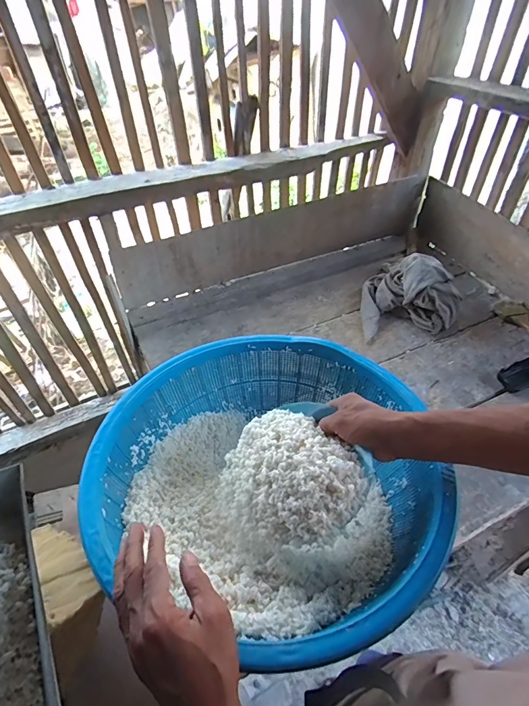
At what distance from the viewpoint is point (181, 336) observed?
0.903 metres

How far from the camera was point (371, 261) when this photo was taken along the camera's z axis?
1117mm

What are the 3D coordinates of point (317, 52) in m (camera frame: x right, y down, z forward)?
(0.120, -0.678, 0.884)

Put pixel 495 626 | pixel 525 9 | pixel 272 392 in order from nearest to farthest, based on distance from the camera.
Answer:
pixel 272 392 < pixel 525 9 < pixel 495 626

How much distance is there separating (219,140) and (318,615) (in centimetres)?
93.2

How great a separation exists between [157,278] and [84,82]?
1.347 feet

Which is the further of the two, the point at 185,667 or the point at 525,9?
the point at 525,9

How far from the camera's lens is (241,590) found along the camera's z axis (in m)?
0.412

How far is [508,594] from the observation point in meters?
1.207

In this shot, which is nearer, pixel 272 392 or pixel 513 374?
pixel 272 392

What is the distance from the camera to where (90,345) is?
1.127 metres

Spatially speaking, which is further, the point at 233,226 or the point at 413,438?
the point at 233,226

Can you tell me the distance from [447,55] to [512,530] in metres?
1.199

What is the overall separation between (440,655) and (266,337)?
0.460 m

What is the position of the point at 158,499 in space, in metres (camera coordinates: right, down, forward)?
(-0.141, 0.195, 0.519)

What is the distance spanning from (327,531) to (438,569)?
0.356 ft

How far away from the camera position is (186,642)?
0.934ft

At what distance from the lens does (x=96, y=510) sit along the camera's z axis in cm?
43.3

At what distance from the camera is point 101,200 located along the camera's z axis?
825mm

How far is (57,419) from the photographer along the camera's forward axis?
1189mm

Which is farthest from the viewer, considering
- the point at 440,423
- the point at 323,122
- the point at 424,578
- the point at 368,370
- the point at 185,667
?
the point at 323,122

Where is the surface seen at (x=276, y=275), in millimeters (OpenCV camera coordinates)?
(35, -216, 1085)

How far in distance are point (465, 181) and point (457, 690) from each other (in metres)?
1.063
